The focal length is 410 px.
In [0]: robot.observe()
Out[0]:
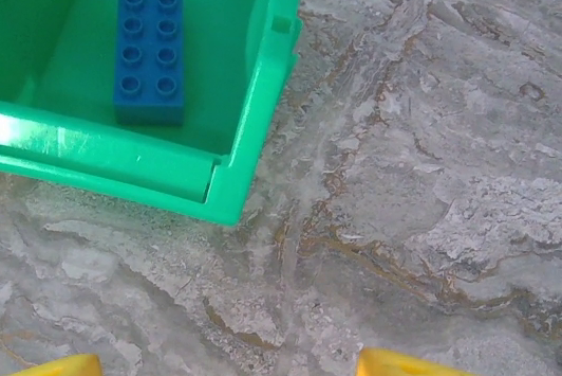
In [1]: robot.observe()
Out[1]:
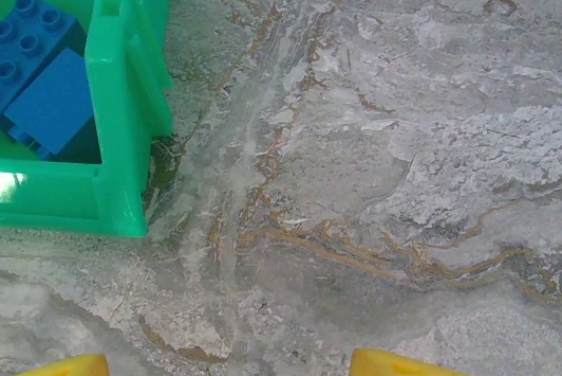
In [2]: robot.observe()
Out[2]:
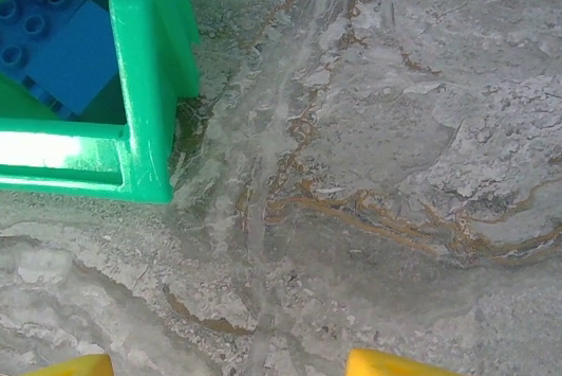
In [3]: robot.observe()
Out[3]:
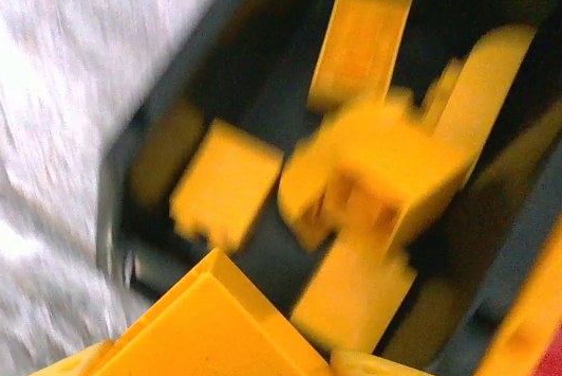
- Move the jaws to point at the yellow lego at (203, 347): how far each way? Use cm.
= left: 0.5 and up: 2.5
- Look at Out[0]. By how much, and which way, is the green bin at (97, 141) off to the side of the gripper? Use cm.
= left: 4.9
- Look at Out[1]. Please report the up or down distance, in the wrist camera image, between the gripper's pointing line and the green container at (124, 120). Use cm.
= up: 4.4
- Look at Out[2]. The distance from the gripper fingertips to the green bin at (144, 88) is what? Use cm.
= 8.0
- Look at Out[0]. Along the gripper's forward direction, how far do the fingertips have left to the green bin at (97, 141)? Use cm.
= 8.5
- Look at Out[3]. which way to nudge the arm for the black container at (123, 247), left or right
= left
